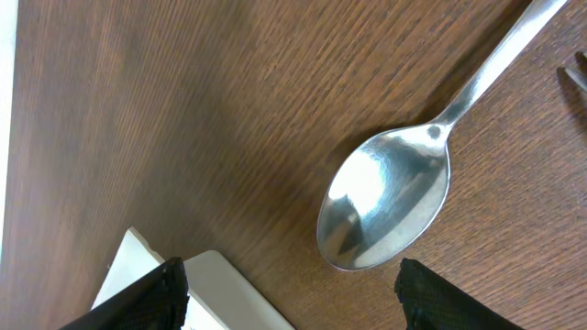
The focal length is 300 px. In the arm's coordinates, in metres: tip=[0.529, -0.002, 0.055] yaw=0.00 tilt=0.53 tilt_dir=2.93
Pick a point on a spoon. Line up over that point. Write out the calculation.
Spoon: at (386, 195)
Where the gripper would land: (333, 224)
Offset right in the picture ≈ 0.019 m
Offset up in the picture ≈ 0.014 m
Picture right, in the arm's axes = (cos(yaw), sin(yaw)) = (cos(0.00), sin(0.00)) = (1.000, 0.000)
Picture up, in the arm's axes = (-sin(yaw), cos(yaw)) = (0.000, 1.000)
Move = offset right * picture right + offset up * picture up = 0.019 * (1.000, 0.000) + 0.014 * (0.000, 1.000) = (0.019, 0.014) m
Goal = tip + move = (0.529, -0.002) + (0.019, 0.014) = (0.548, 0.012) m
Length of the move = sqrt(0.019^2 + 0.014^2) = 0.024 m
Lined up before the move (within 0.02 m)? 0.024 >= 0.02, so no
